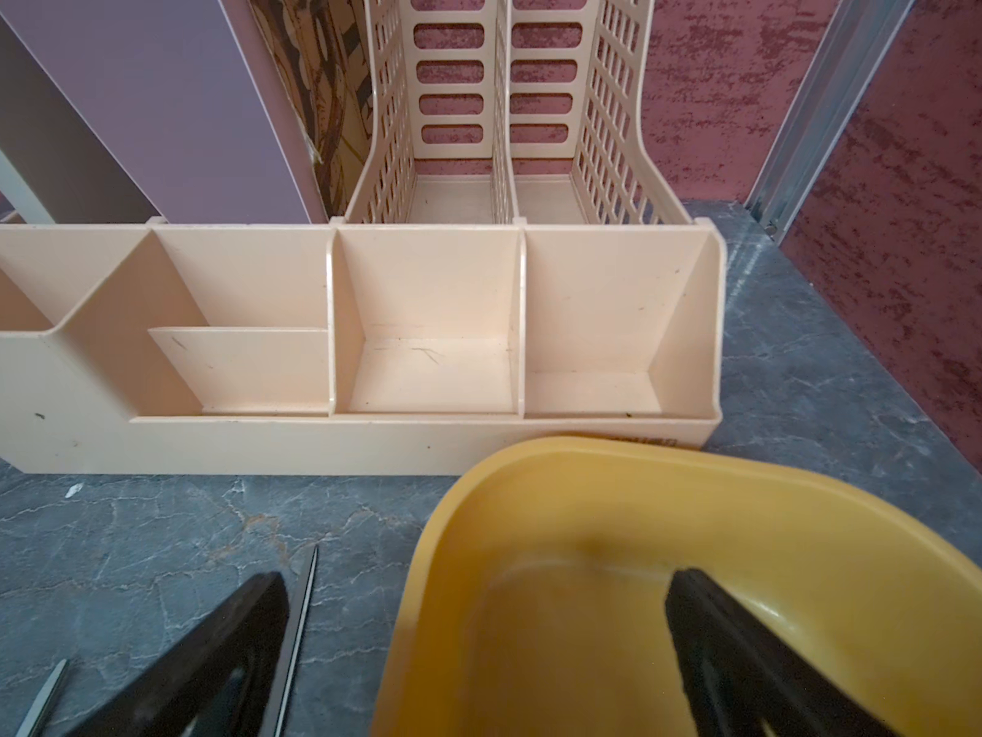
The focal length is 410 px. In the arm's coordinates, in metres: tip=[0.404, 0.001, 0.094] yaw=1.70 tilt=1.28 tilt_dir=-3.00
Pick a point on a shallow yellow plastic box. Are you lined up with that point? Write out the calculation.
Shallow yellow plastic box: at (533, 646)
Where the gripper would land if it went straight down: (476, 686)
Offset right in the picture ≈ 0.022 m
Offset up in the picture ≈ 0.012 m
Picture right, in the arm's axes = (cos(yaw), sin(yaw)) = (cos(1.70), sin(1.70)) = (-0.129, 0.992)
Picture up, in the arm's axes = (-sin(yaw), cos(yaw)) = (-0.992, -0.129)
Move = offset right × picture right + offset up × picture up = 0.022 × (-0.129, 0.992) + 0.012 × (-0.992, -0.129) = (-0.015, 0.020) m
Target = tip + move = (0.404, 0.001) + (-0.015, 0.020) = (0.389, 0.021) m
Length of the move = √((-0.015)² + 0.020²) = 0.025 m
Lined up (within 0.02 m)? 0.025 ≥ 0.02, so no
